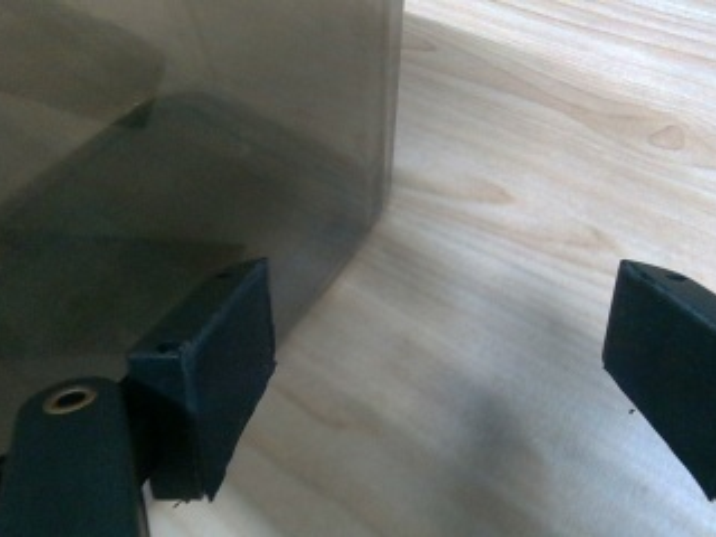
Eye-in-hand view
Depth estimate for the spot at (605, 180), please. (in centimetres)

16.6

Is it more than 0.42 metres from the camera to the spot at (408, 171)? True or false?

false

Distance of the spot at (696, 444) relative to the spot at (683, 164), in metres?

0.131

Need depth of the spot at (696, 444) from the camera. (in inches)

2.8

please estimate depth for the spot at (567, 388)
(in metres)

0.129

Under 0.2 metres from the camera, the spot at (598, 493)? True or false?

true

